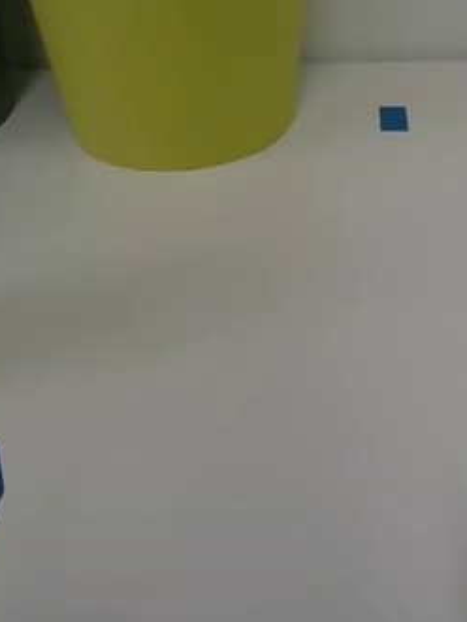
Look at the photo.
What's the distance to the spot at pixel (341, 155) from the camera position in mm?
465
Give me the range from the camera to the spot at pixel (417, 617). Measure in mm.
238
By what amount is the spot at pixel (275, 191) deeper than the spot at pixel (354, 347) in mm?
105
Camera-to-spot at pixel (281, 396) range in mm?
313
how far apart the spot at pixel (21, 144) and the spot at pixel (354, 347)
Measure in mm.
293
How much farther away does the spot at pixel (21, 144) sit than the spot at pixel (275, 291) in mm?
137
